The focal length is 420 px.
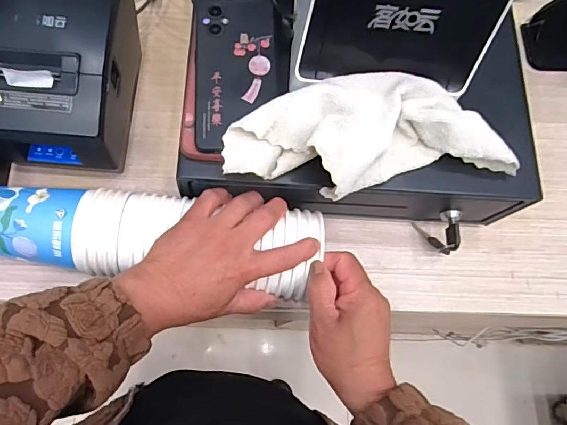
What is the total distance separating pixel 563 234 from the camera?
0.53m

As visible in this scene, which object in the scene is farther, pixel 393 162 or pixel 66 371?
pixel 393 162

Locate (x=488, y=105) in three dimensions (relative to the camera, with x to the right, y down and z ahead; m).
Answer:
(0.203, -0.108, 0.463)

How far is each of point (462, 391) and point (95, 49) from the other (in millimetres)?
1402

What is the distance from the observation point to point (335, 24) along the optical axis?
353mm

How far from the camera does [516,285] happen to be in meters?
0.50

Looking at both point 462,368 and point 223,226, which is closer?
point 223,226

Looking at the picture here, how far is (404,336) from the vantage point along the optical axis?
1.36 m

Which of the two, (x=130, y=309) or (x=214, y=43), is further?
(x=214, y=43)

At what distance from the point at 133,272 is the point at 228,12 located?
0.26 metres

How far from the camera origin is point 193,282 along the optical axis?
0.33 m

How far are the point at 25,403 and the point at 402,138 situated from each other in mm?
364

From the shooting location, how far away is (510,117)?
453 mm

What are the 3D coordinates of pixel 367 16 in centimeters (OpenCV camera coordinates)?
(6.3, -15.4, 35.0)

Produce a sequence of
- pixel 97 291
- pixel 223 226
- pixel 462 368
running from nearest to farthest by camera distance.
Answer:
pixel 97 291 → pixel 223 226 → pixel 462 368

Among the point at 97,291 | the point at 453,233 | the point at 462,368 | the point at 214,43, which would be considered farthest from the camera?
the point at 462,368

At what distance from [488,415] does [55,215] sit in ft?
4.72

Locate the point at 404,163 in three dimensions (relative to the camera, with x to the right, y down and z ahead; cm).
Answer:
(10.6, -4.4, 39.9)

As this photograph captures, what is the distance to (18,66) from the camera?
341 millimetres

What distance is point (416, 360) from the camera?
4.354ft

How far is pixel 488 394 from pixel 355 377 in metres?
1.27

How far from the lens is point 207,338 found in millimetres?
1287

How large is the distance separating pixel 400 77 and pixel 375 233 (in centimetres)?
17.8
